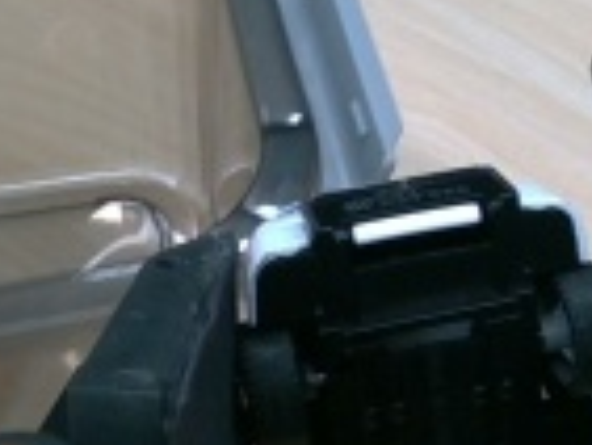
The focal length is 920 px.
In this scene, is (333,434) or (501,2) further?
(501,2)

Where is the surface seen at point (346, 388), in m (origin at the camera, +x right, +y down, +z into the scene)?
(0.005, 0.017, 0.092)

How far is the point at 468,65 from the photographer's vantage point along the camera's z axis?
370 mm

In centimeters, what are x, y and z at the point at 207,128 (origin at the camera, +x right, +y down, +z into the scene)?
(-2.6, -2.8, 27.8)

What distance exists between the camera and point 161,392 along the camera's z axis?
0.070 meters

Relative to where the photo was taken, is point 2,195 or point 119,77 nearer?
point 119,77

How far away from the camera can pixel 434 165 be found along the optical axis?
13.23 inches

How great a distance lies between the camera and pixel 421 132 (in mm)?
347

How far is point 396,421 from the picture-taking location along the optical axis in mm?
93

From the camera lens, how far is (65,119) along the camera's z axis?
1.034 ft

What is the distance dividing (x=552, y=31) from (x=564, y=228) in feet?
1.016

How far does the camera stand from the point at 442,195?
0.097 meters

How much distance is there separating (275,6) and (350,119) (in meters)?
0.030

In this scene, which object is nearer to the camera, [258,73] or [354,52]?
[258,73]

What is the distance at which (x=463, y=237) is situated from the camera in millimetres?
94

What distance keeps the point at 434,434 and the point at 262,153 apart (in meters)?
0.083

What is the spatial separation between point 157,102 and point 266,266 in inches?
8.79

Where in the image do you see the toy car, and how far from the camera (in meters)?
(430, 421), 0.093 meters
